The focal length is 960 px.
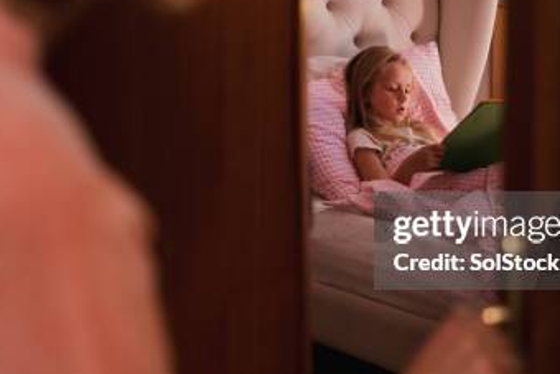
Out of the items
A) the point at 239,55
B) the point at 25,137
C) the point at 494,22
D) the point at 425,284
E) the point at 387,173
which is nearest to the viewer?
the point at 25,137

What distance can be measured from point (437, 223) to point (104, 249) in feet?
5.57

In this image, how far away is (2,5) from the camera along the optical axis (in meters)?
0.55

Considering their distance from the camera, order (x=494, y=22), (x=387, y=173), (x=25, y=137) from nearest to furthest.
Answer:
(x=25, y=137)
(x=387, y=173)
(x=494, y=22)

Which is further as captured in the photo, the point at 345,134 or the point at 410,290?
the point at 345,134

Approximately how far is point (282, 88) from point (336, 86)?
1.87 metres

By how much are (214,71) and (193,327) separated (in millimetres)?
277

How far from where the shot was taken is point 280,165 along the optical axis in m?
1.08

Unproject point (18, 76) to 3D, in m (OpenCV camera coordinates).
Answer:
(-0.14, -0.06, 0.51)

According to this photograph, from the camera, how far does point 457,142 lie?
8.12 feet

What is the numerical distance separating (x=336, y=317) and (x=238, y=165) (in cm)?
144

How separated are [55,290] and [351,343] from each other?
198 centimetres

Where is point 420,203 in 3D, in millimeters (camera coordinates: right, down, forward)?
(351, 41, 2398)

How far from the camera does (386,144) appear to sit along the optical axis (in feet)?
9.34

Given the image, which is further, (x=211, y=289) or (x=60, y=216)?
(x=211, y=289)

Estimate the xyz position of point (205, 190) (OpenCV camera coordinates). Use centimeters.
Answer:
(-8, 0, 103)

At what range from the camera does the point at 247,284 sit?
1.08 m

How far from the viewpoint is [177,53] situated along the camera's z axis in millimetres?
998

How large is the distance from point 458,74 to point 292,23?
8.15 ft

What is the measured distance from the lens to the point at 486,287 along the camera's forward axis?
2050 millimetres

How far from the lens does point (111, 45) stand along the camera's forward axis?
3.20ft

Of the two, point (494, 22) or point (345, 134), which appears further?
point (494, 22)

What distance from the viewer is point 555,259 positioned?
94 centimetres
